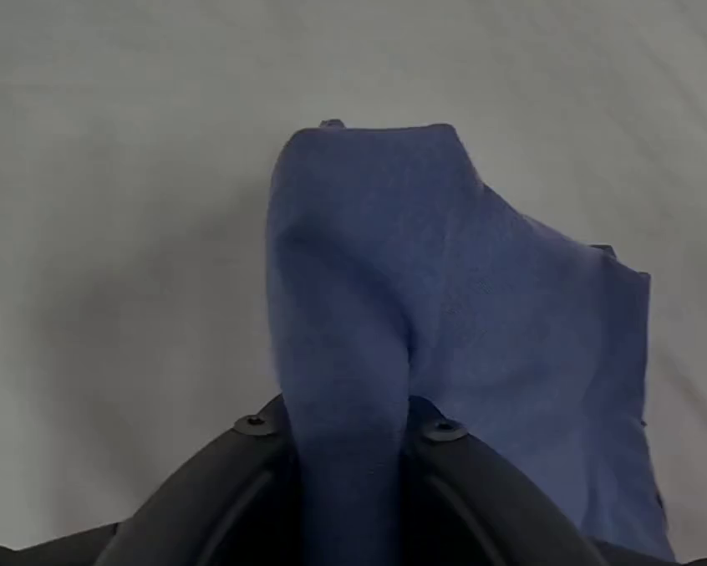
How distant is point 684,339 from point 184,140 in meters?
0.333

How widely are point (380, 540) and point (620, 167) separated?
32.7 centimetres

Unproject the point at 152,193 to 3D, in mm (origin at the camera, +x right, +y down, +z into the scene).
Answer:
(-98, -41, 217)

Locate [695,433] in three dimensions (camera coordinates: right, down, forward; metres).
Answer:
(0.213, 0.106, 0.246)

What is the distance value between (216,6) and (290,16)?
0.051m

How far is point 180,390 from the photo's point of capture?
0.190m

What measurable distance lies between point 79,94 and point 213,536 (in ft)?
0.810

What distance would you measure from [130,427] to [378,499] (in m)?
0.128

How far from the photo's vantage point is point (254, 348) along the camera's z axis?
205mm

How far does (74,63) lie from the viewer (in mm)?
228

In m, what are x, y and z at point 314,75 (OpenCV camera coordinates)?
(-0.024, -0.125, 0.269)

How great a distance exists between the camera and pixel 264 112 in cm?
25.0

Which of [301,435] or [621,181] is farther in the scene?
[621,181]

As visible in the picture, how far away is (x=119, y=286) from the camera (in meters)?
0.198

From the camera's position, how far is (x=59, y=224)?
0.198 meters

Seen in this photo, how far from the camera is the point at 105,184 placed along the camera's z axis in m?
0.211

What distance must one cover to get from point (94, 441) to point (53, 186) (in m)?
0.122

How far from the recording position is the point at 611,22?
0.415 m

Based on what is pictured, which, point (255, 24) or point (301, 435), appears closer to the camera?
point (301, 435)

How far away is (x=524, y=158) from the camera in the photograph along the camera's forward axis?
11.42 inches

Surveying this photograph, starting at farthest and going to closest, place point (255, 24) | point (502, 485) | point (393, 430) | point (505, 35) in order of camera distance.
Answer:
point (505, 35) → point (255, 24) → point (393, 430) → point (502, 485)

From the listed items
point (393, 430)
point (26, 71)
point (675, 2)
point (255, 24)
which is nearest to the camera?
point (393, 430)

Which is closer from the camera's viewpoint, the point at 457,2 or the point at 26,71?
the point at 26,71
